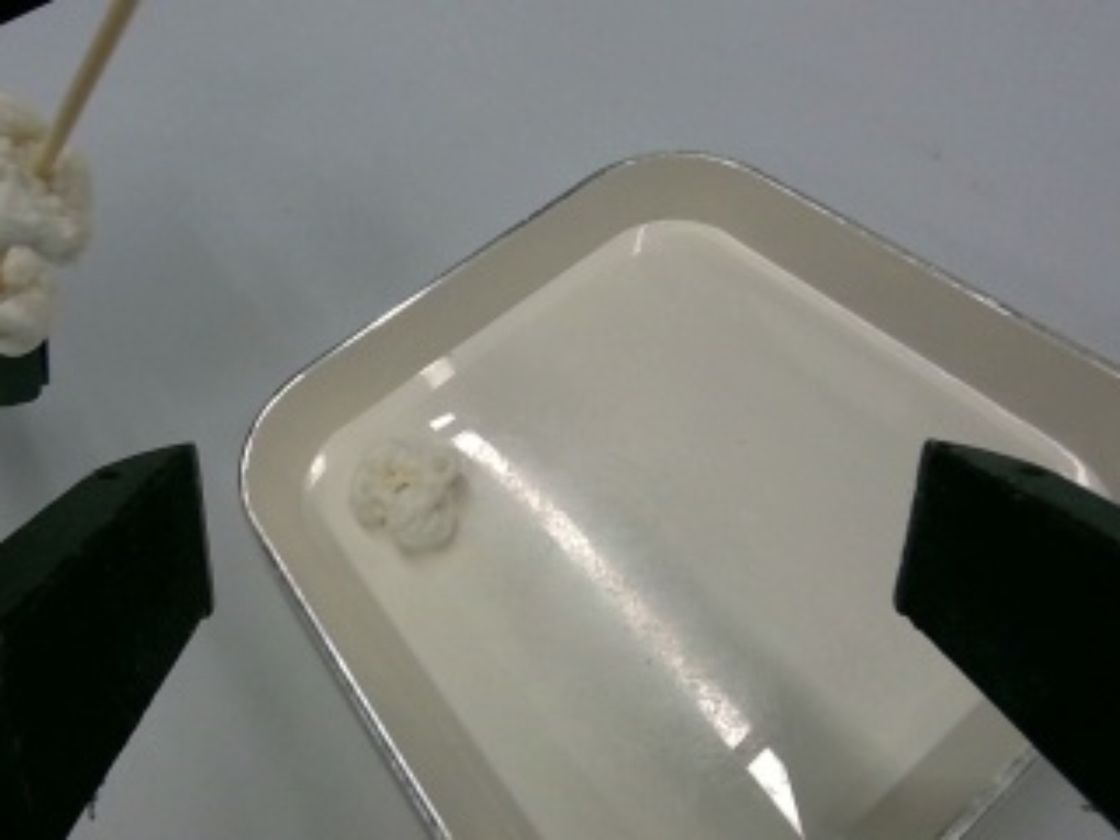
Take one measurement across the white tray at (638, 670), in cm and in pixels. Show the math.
Actual size ≈ 15.2 cm
Edges: (393, 759), (1037, 330)
Size in pixels = √((1037 - 393)² + (759 - 330)²) = 774 px
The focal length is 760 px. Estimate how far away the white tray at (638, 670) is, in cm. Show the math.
Depth = focal length · actual size / size in pixels = 760 · 15.2 / 774 = 14.9 cm
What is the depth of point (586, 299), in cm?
20.2
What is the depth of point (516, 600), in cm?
15.9
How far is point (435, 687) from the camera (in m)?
0.15
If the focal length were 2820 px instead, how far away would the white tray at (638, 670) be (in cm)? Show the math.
Depth = focal length · actual size / size in pixels = 2820 · 15.2 / 774 = 55.4 cm
